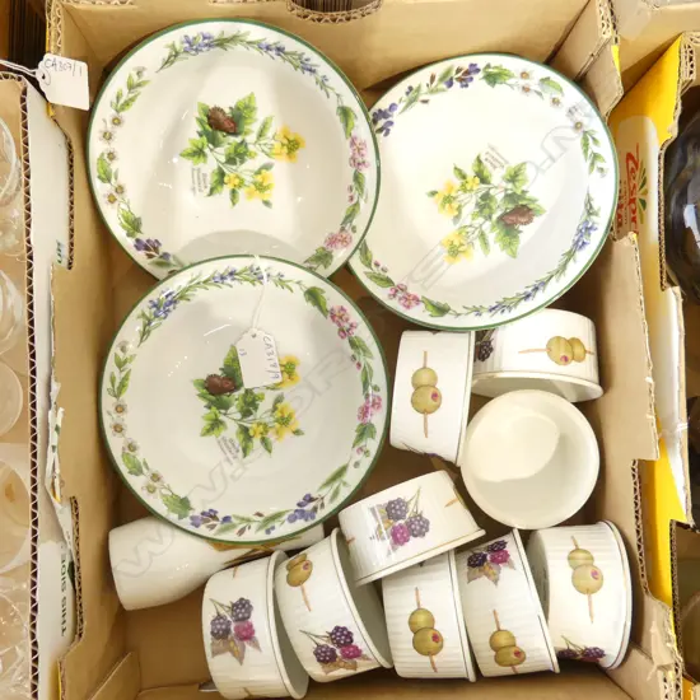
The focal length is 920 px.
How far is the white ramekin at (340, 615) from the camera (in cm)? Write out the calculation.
Opposite edges: (335, 528), (389, 668)
Physical size ≈ 8.8 cm
Size in the image = √((389 - 335)² + (668 - 528)²) = 150 px
Distance = focal length · physical size / size in the image = 920 · 8.8 / 150 = 54.0 cm
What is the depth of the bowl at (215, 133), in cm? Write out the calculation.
Opposite edges: (86, 154), (378, 154)
Physical size ≈ 17.2 cm
Size in the image = 378 - 86 = 292 px
Distance = focal length · physical size / size in the image = 920 · 17.2 / 292 = 54.2 cm
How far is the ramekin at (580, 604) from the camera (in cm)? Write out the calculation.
Opposite edges: (576, 525), (603, 668)
Physical size ≈ 8.3 cm
Size in the image = √((603 - 576)² + (668 - 525)²) = 146 px
Distance = focal length · physical size / size in the image = 920 · 8.3 / 146 = 52.3 cm
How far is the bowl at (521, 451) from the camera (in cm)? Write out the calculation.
Opposite edges: (459, 459), (600, 459)
Physical size ≈ 8.8 cm
Size in the image = 600 - 459 = 141 px
Distance = focal length · physical size / size in the image = 920 · 8.8 / 141 = 57.4 cm
